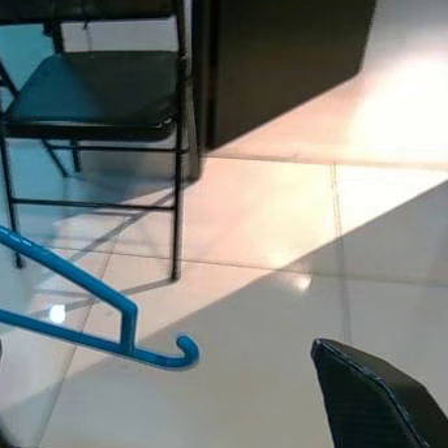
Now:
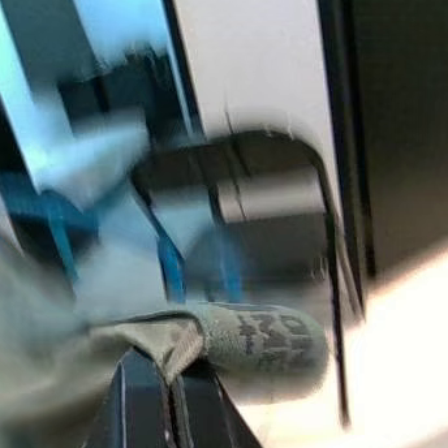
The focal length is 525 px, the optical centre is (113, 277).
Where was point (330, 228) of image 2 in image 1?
[180, 71]
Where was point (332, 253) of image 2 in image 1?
[180, 99]
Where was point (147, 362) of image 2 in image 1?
on the gripper
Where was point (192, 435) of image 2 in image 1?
on the gripper
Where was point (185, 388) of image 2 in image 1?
on the gripper
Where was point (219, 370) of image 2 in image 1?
on the gripper
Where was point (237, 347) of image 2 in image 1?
moved
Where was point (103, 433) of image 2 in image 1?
on the gripper
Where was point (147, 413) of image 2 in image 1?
on the gripper
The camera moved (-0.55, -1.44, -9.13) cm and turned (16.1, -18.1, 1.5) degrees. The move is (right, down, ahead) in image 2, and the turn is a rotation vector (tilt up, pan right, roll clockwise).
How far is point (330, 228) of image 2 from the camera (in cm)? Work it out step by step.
Same point in image 1: (180, 71)
Lens distortion: small
Without the rotation = (180, 71) rotated by (-16.1, 18.1, -1.5) degrees = (348, 214)
Disparity in x = 348 − 330 = 18 px
Pixels from centre = 348 − 113 = 235 px
Depth = (focal length × move right − pixels from centre × move ahead) ÷ disparity = (525 × (-0.55) − 235 × (-9.13)) ÷ 18 = (-288.75 − (-2145.55)) ÷ 18 = 1856.8 ÷ 18 = 103.2 cm
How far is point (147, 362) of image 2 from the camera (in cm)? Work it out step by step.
Same point in image 1: it moves with the camera, so can't triangulate
Estimated depth ≈ 9.2 cm
